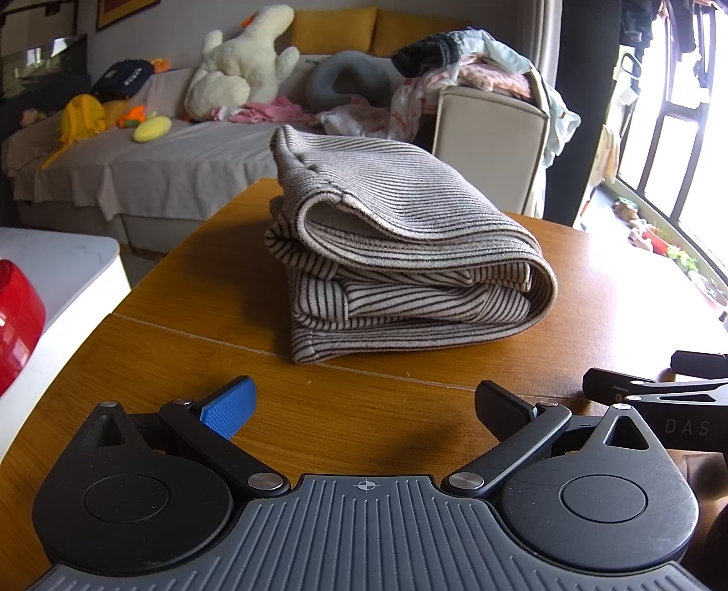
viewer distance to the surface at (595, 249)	0.322 m
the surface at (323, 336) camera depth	0.172 m
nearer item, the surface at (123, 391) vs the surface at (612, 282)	the surface at (123, 391)
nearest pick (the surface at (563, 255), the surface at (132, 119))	the surface at (563, 255)
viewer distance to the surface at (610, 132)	1.128 m
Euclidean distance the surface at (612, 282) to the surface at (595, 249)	0.069 m
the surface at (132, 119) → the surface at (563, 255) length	1.799 m
